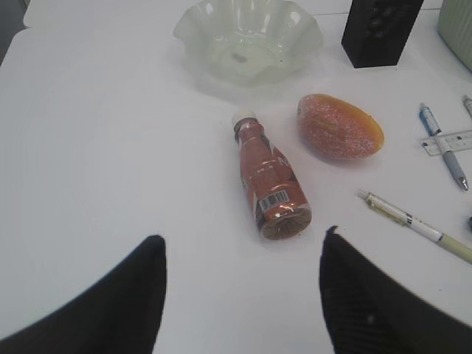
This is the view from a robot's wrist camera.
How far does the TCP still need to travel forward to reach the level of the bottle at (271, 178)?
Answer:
23.8 cm.
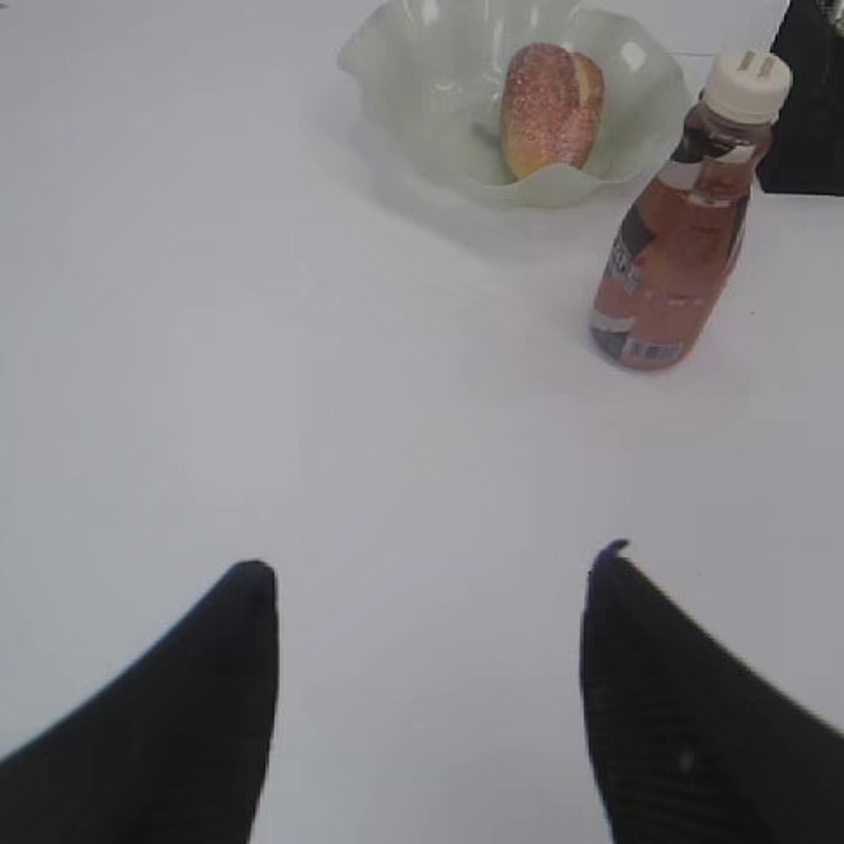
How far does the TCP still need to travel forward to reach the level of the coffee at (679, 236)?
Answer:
29.1 cm.
